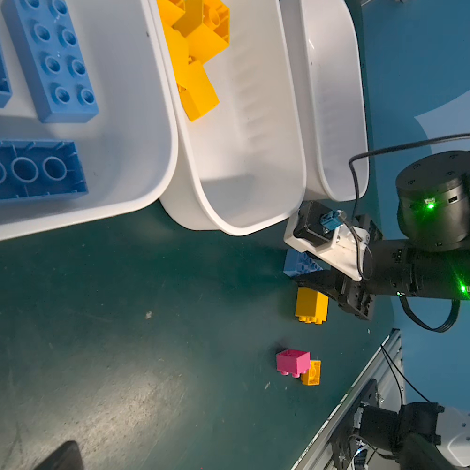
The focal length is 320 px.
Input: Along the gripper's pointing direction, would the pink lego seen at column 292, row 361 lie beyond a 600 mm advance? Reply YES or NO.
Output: NO
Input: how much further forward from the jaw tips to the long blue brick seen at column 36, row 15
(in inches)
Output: Approx. 6.7 in.
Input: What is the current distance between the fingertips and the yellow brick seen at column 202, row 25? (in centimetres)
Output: The fingertips are 27.8 cm from the yellow brick seen at column 202, row 25.
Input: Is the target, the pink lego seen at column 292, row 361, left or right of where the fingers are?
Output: Right, as far as I can tell.
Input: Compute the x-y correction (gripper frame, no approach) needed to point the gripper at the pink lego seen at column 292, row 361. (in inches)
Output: The alignment correction needed for the pink lego seen at column 292, row 361 in the gripper frame is 2.6 in to the right and 7.2 in down.
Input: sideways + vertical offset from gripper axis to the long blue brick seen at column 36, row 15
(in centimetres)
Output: Aligning the claw with the long blue brick seen at column 36, row 15 in the gripper's own frame takes 11.9 cm to the left and 12.7 cm up.
